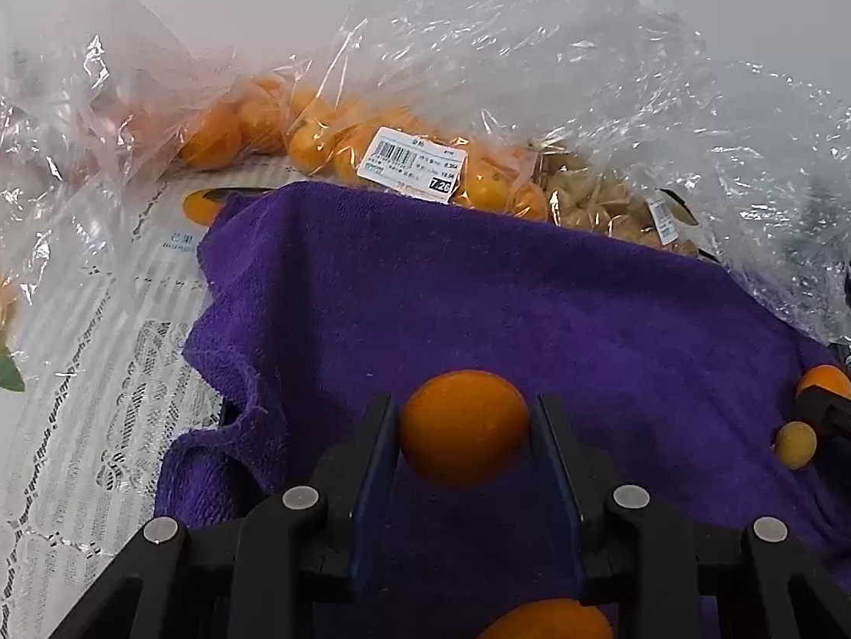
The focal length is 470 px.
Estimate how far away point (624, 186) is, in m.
0.30
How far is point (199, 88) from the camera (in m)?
0.22
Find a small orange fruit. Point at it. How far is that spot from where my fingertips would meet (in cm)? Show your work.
Where the fingertips would meet: pixel (463, 410), depth: about 13.1 cm
Small orange fruit: pixel (464, 421), depth: about 10.9 cm
Forward = object depth - fingertip depth = 10.9 - 13.1 = -2.2 cm
Right of the fingertips: about 0.0 cm
Down from the fingertips: about -0.3 cm
Straight-line distance = sqrt(forward^2 + right^2 + down^2) = sqrt((-2.2)^2 + 0.0^2 + (-0.3)^2) = 2.2 cm
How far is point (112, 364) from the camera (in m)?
0.14
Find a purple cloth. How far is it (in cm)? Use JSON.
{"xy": [345, 296], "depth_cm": 19.5}
